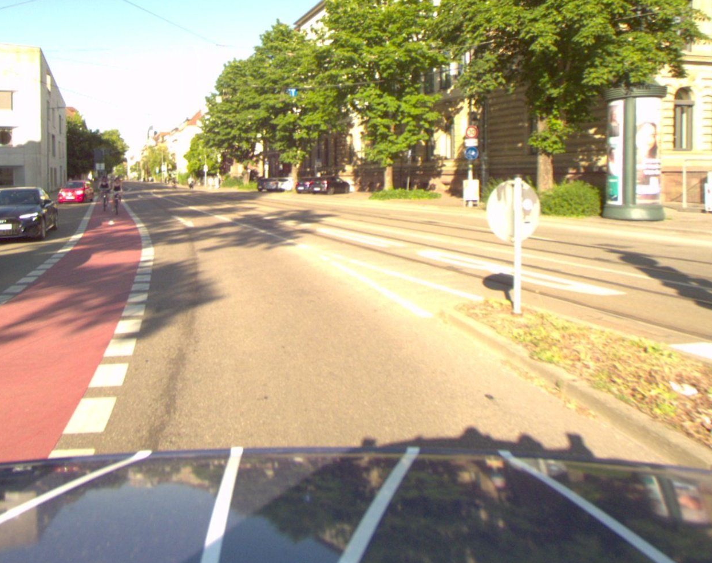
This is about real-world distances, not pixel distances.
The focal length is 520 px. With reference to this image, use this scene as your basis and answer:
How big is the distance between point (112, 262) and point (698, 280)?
9.93 metres

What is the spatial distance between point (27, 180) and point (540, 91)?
1650 inches

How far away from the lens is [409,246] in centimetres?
1252

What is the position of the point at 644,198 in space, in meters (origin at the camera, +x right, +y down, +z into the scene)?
(8.92, -2.85, 19.07)

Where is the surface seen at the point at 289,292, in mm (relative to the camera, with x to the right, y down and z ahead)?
(-1013, 159, 7671)

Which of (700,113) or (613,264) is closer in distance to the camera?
(613,264)

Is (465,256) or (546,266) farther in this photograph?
(465,256)

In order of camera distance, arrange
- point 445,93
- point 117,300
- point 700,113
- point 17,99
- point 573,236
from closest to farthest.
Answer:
point 117,300 < point 573,236 < point 700,113 < point 445,93 < point 17,99

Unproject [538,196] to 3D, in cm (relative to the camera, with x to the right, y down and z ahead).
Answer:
(663, -335, 2160)

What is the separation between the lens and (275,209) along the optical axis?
2436 cm

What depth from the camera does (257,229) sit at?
1564cm

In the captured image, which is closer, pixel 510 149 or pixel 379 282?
pixel 379 282

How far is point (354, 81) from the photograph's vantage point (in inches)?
1117

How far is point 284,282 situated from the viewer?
840cm

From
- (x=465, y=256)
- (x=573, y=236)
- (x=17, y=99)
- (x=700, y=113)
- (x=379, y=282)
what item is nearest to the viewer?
(x=379, y=282)

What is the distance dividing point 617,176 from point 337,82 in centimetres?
1528

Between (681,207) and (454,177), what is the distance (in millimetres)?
13311

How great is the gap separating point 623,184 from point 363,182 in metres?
29.2

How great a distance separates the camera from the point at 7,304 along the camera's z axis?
650 cm

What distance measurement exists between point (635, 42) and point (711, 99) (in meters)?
10.5

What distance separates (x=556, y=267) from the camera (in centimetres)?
1023

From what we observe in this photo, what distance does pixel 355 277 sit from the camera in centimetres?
887

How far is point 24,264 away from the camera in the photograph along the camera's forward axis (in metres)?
9.55
